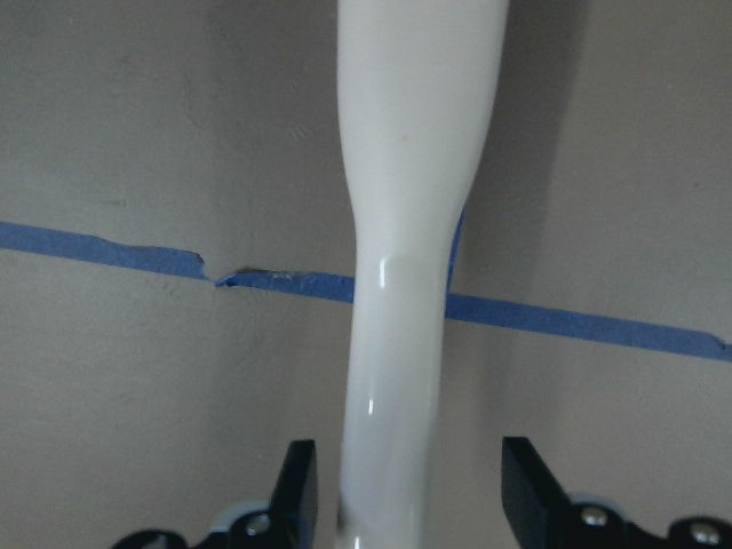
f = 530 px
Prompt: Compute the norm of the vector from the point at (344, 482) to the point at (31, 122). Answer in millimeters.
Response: 156 millimeters

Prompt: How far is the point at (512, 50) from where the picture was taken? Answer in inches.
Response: 6.5 inches

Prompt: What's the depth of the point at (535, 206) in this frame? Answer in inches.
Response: 7.1 inches

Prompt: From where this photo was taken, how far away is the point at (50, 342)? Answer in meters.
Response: 0.202 meters

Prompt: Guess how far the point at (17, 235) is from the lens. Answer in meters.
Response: 0.190 meters

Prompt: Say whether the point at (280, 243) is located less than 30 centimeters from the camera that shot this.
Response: yes

